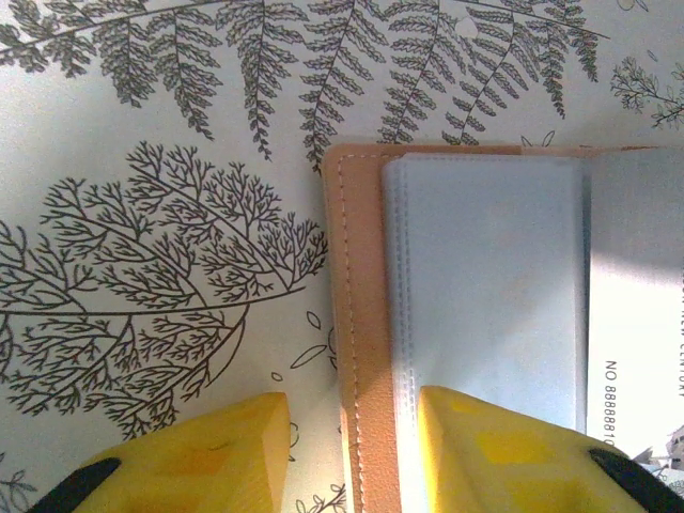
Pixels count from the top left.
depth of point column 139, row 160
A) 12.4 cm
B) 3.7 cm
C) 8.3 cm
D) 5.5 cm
C) 8.3 cm
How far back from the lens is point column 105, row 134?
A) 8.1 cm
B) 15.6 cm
A) 8.1 cm
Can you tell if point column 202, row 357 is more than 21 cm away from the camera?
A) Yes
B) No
B) No
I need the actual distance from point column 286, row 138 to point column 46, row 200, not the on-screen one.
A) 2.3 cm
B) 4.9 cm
B) 4.9 cm
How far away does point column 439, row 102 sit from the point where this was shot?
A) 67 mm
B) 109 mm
B) 109 mm
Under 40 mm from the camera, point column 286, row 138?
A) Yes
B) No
B) No
